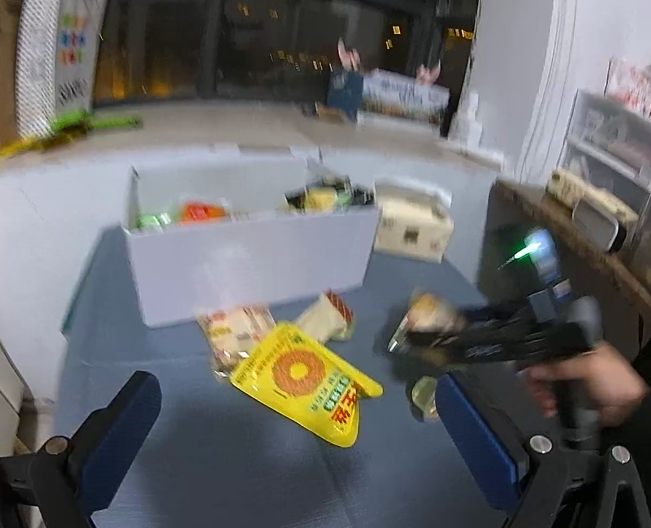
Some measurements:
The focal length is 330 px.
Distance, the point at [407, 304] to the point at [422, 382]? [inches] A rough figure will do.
About 6 in apart.

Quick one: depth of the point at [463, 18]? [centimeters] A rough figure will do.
The camera is 81 cm from the point at [463, 18].

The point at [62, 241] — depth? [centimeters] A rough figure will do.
About 46 cm from the camera.

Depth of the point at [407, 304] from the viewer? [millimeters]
The point at [407, 304] sits about 445 mm away.

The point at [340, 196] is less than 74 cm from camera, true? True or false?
true

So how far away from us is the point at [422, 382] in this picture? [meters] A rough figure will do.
It's about 0.31 m away.

